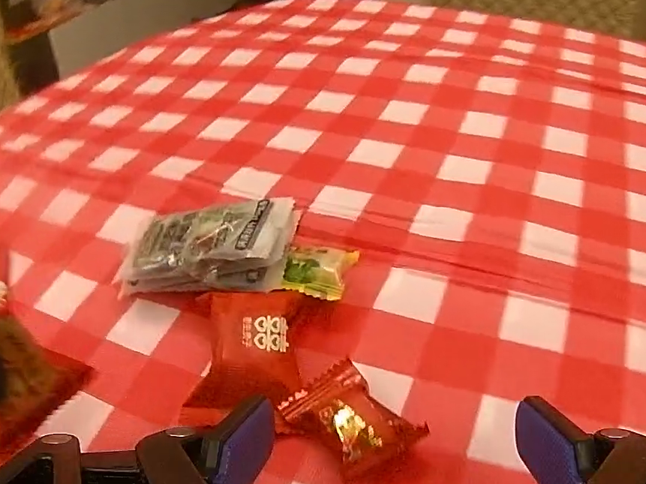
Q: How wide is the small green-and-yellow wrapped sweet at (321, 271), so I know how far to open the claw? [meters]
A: 0.026 meters
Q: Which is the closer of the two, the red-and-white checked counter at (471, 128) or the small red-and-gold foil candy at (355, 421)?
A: the small red-and-gold foil candy
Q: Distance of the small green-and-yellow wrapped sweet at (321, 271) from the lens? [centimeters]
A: 23.6 centimeters
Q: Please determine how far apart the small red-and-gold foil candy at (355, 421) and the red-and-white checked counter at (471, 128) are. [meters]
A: 0.232 meters
